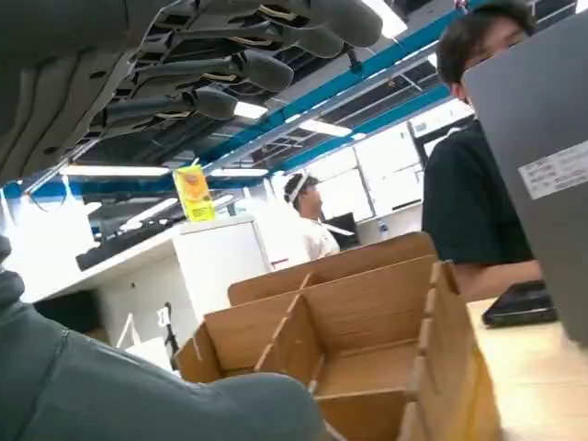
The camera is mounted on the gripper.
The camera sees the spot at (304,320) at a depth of 11.1 inches.
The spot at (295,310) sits 10.8 inches from the camera.
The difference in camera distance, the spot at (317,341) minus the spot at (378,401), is 4.8 inches.
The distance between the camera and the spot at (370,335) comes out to 10.8 inches.
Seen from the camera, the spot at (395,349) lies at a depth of 10.3 inches.
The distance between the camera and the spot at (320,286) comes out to 11.1 inches.
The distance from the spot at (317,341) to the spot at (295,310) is 1.4 inches.
